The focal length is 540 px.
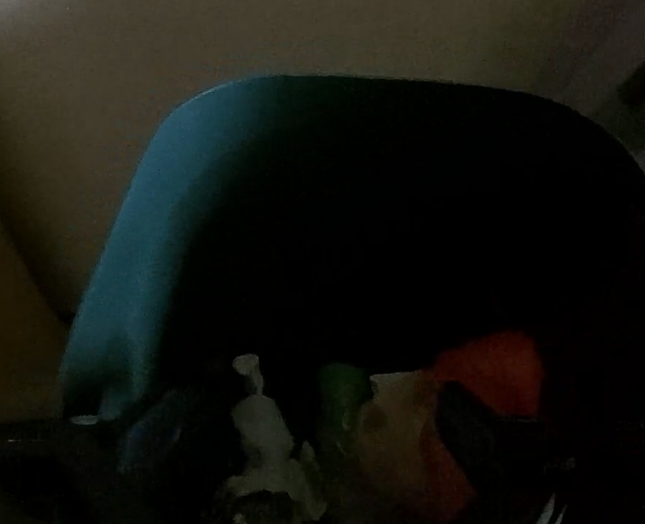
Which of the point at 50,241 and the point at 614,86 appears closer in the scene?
the point at 614,86

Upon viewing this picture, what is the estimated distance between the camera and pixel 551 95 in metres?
0.373

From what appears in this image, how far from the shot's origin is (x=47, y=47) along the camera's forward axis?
0.438 metres

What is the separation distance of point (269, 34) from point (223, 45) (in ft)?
0.142

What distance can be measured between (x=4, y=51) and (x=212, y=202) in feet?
1.154

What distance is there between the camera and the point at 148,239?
0.691ft

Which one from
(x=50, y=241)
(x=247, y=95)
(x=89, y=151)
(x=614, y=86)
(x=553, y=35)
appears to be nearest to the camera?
(x=247, y=95)

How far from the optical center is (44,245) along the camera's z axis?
2.088 feet

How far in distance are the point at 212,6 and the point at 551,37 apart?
31.4 centimetres

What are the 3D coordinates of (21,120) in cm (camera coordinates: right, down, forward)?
(-32.2, -15.2, 49.6)

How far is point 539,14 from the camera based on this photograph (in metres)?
0.424

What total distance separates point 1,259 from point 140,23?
311 mm

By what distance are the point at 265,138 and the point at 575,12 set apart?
0.348m

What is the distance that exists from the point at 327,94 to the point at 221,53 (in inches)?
9.99

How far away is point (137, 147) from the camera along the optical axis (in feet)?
1.766

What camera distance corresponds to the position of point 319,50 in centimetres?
46.2

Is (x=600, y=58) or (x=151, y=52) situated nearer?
(x=600, y=58)

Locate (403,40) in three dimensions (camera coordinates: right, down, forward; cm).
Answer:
(7.4, -20.1, 45.4)

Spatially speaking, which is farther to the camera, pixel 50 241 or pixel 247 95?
pixel 50 241

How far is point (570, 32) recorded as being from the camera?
349mm

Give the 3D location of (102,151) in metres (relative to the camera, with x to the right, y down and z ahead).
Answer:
(-0.238, -0.119, 0.538)

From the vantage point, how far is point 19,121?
49.6 centimetres

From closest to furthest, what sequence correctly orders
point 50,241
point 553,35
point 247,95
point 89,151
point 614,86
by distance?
point 247,95 < point 614,86 < point 553,35 < point 89,151 < point 50,241
